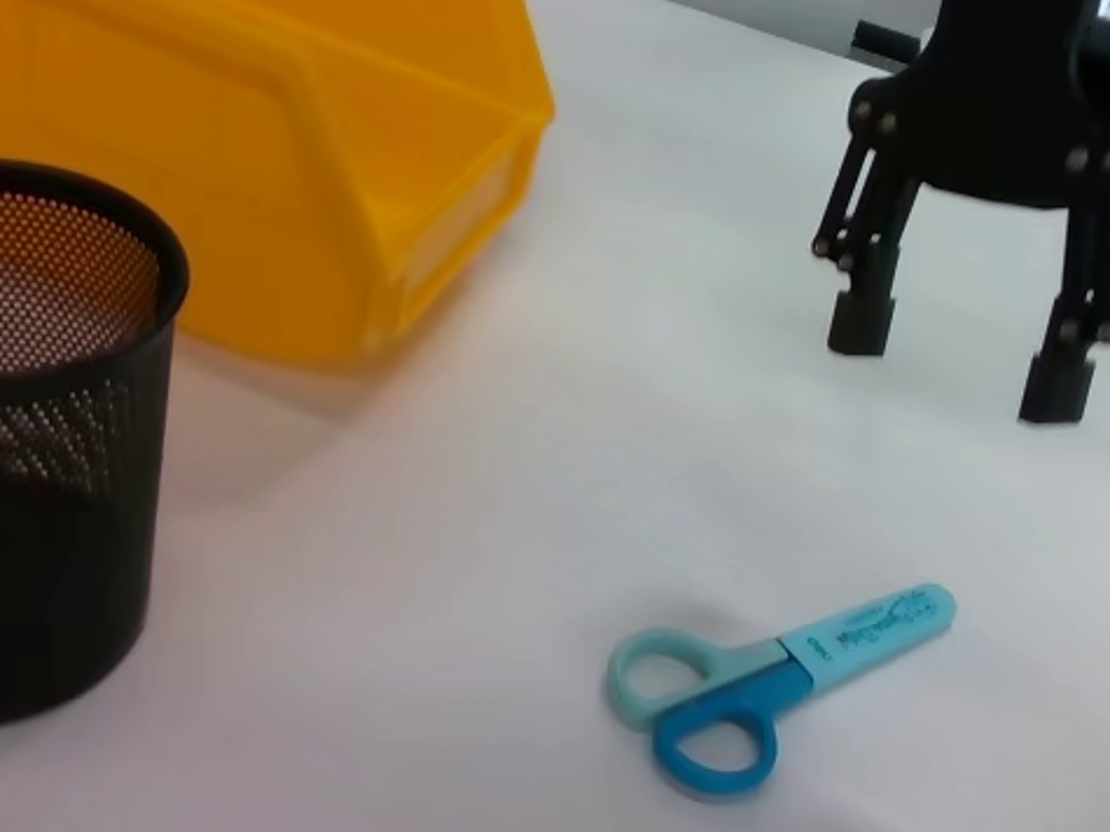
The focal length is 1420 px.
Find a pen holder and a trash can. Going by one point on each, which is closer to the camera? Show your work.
Pen holder: pixel (38, 428), depth ~ 28.7 cm
Trash can: pixel (290, 125), depth ~ 39.7 cm
Comparison: 28.7 < 39.7
Closer: pen holder
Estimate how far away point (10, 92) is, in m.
0.419
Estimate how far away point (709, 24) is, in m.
0.803
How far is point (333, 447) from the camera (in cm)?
43.6
